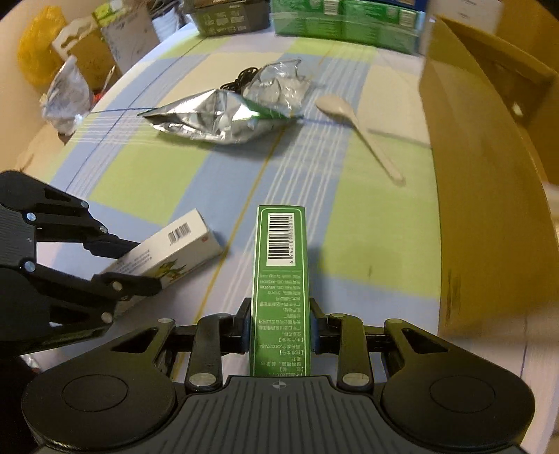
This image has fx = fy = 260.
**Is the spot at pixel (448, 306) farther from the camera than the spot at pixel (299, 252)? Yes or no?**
yes

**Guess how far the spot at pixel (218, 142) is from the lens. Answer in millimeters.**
about 258 mm

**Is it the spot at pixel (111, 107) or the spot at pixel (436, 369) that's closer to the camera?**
the spot at pixel (436, 369)

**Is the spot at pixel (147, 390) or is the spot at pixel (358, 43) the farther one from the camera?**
the spot at pixel (358, 43)

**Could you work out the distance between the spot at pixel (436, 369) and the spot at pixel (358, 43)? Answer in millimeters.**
about 506 mm

